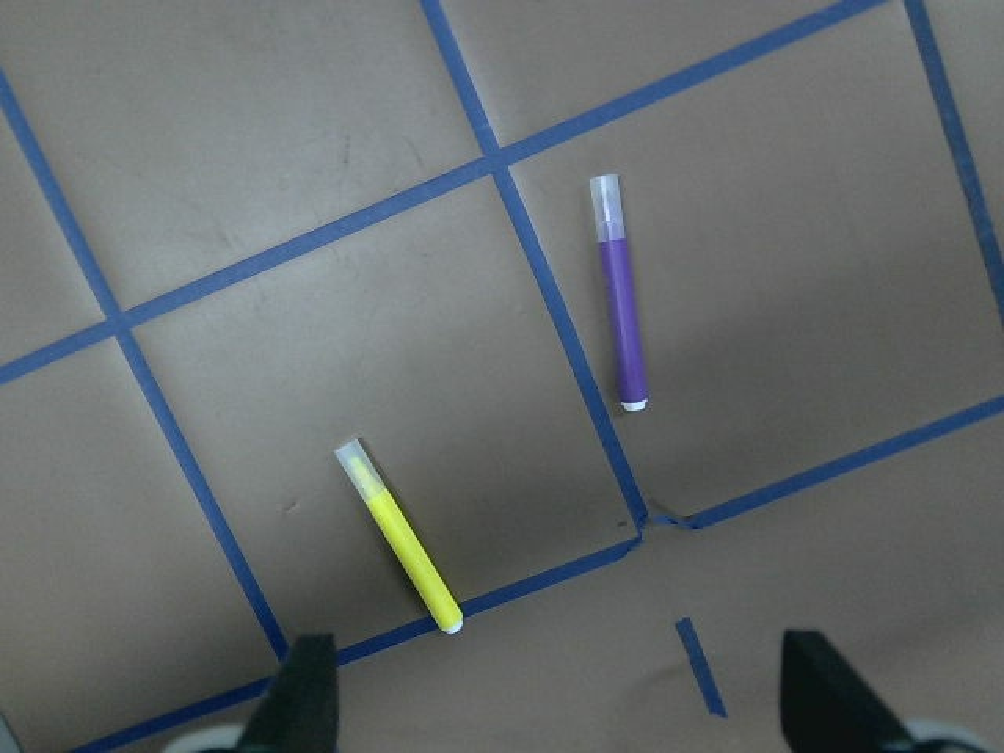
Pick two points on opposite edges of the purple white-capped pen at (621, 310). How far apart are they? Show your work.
True size ≈ 13.3 cm
Opposite edges: (604, 176), (635, 409)
Size in the image = sqrt((635 - 604)^2 + (409 - 176)^2) = 235 px
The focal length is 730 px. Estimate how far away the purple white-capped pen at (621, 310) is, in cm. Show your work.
Depth = focal length * true size / size in the image = 730 * 13.3 / 235 = 41.3 cm
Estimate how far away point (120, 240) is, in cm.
41.5
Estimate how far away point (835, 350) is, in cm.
42.3
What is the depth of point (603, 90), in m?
0.402
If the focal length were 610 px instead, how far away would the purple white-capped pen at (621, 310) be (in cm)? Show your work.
Depth = focal length * true size / size in the image = 610 * 13.3 / 235 = 34.5 cm
